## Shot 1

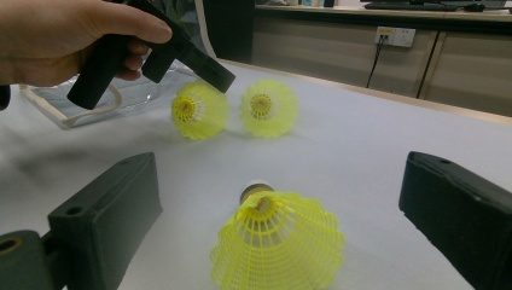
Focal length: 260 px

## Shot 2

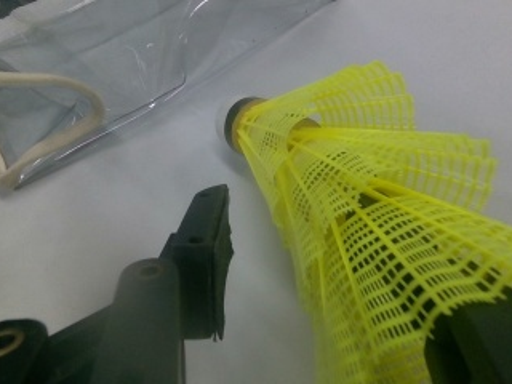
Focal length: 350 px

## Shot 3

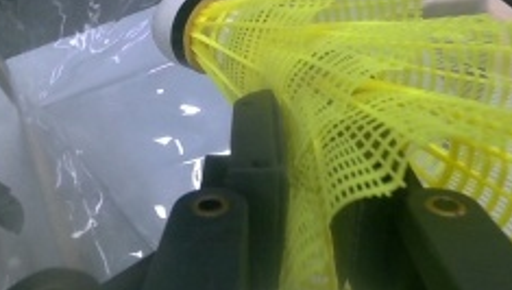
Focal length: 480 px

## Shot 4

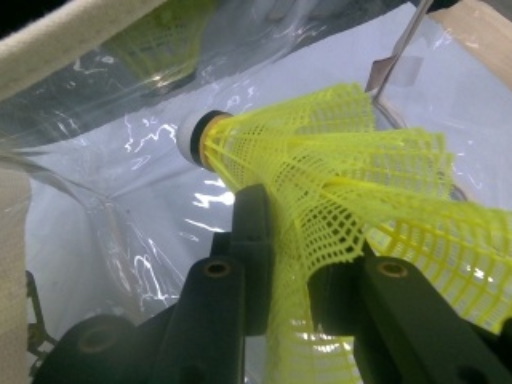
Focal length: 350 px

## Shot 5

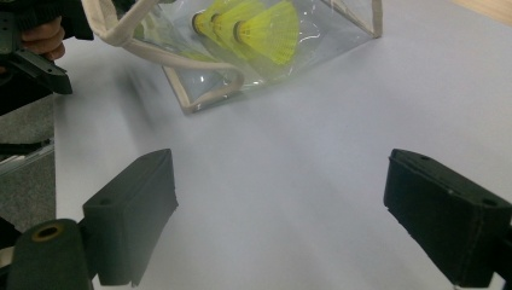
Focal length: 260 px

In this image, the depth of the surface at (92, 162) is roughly 26 cm.
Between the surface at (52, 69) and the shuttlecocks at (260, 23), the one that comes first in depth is the surface at (52, 69).
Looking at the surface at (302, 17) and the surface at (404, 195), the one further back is the surface at (302, 17).
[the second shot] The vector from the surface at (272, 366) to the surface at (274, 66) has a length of 16 cm.
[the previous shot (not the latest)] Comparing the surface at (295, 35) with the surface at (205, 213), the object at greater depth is the surface at (295, 35).
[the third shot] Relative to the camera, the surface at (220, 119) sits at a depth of 37 cm.
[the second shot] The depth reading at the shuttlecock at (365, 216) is 8 cm.
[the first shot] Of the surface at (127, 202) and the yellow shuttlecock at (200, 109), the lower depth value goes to the surface at (127, 202).
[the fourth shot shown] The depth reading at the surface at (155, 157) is 28 cm.
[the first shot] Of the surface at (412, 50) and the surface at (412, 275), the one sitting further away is the surface at (412, 50).
